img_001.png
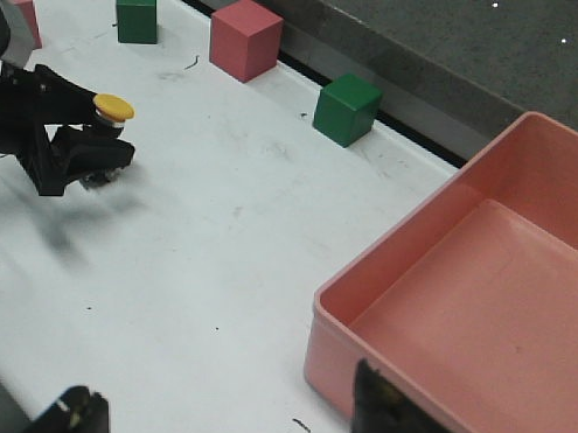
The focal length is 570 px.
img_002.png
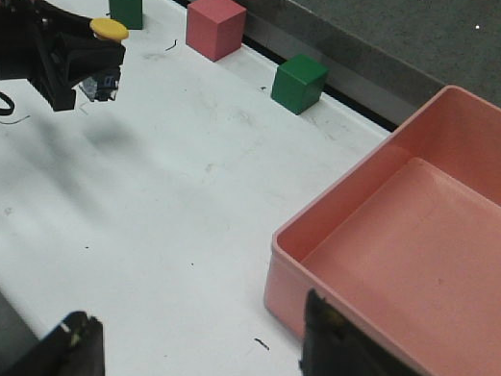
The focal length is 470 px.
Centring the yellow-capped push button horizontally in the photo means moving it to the right.
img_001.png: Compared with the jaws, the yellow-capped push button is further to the left in the image.
